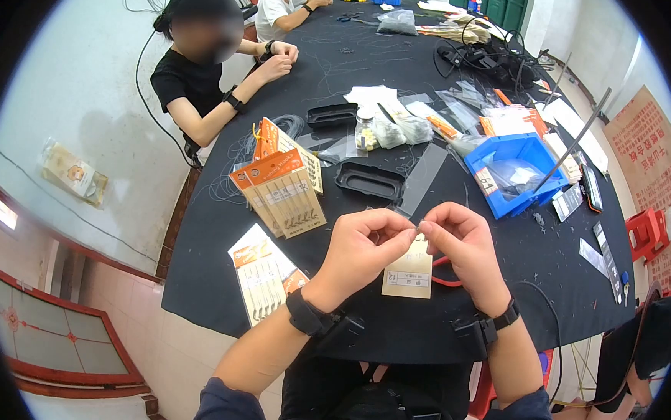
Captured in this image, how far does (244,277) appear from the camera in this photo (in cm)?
34.6

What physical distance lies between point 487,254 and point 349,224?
0.16 metres

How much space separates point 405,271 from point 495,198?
0.20 meters

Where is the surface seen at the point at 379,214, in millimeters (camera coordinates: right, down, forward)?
(47, 4, 251)

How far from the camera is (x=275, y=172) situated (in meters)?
0.29

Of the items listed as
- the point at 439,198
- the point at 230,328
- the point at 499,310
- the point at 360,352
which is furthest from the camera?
the point at 439,198

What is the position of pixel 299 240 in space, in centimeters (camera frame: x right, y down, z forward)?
(-5.7, 4.8, 36.9)

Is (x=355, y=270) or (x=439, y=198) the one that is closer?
(x=355, y=270)

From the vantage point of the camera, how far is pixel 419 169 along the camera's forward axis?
0.40 metres

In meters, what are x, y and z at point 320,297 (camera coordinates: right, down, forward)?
(-0.017, 0.096, 0.246)

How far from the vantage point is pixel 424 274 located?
309 millimetres

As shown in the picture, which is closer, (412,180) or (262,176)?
(262,176)

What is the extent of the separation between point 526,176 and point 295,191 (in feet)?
1.29

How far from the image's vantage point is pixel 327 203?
0.39 metres

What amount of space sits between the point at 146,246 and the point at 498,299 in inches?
54.58

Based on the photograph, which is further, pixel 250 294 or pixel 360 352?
pixel 250 294

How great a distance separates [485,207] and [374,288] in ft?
0.80

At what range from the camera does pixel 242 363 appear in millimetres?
238

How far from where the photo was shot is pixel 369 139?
16.65 inches

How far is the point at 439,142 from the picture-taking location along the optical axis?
42.4 cm

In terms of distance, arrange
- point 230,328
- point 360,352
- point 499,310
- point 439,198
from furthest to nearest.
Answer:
point 439,198 → point 230,328 → point 360,352 → point 499,310

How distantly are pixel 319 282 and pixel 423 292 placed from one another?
0.494ft

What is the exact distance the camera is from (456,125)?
1.451 ft
